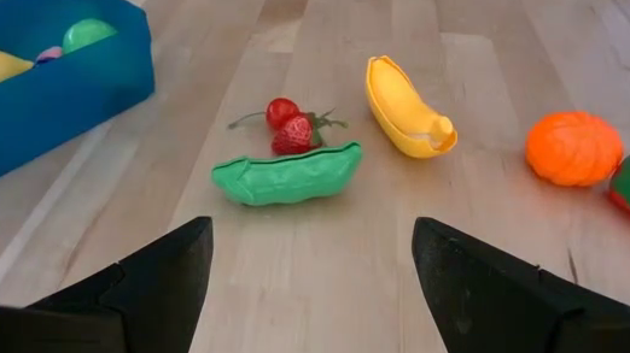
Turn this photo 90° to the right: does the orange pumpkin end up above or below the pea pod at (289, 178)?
below
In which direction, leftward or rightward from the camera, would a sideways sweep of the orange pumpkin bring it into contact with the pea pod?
leftward
